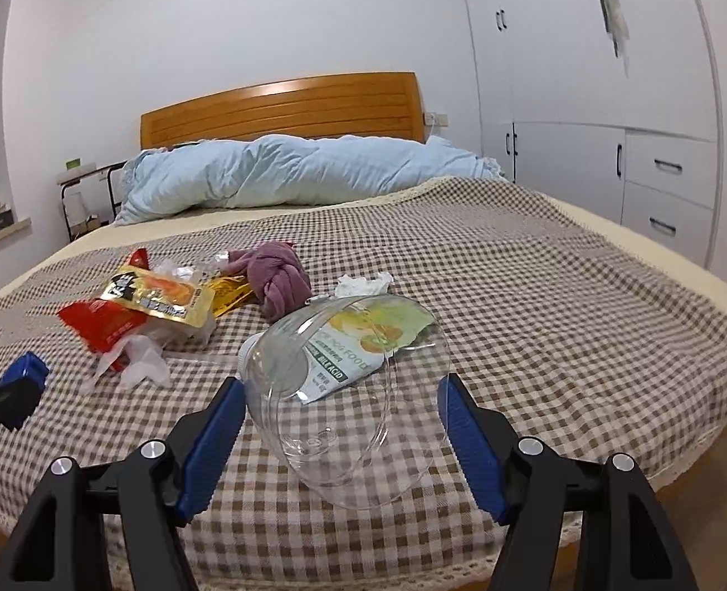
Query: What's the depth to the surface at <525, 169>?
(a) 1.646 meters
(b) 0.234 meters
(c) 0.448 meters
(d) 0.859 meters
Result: a
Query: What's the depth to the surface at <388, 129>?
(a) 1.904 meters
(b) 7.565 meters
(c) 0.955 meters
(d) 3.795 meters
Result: a
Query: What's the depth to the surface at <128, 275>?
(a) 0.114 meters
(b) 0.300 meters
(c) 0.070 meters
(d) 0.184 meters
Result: b
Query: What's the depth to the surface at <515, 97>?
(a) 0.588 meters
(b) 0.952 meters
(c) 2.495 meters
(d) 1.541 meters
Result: d
